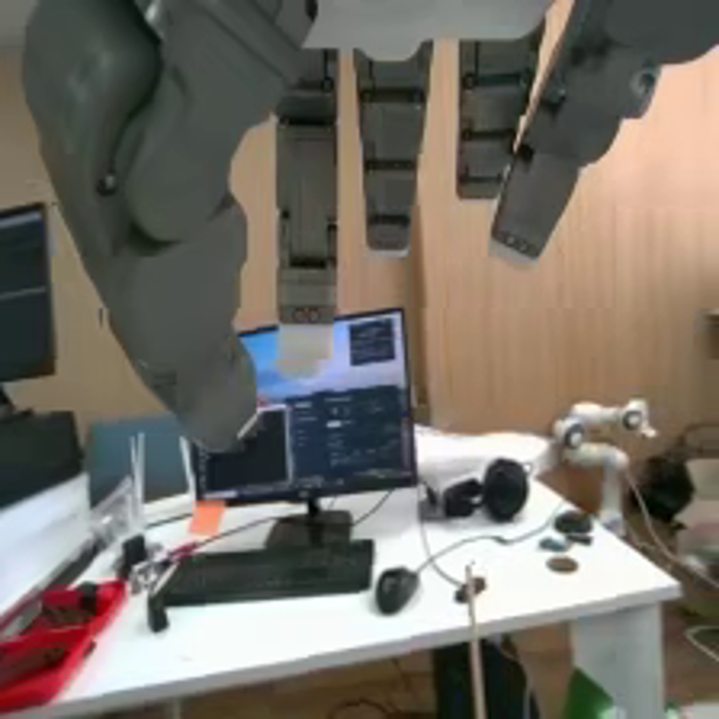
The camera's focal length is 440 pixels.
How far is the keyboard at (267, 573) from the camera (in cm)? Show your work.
True size ≈ 43.0 cm
Opposite edges: (167, 582), (372, 565)
Apparent size = √((372 − 167)² + (582 − 565)²) = 206 px
Depth = focal length × true size ÷ apparent size = 440 × 43.0 ÷ 206 = 91.8 cm
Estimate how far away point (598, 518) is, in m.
2.58
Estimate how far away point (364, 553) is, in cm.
93.1
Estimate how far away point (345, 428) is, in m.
1.06
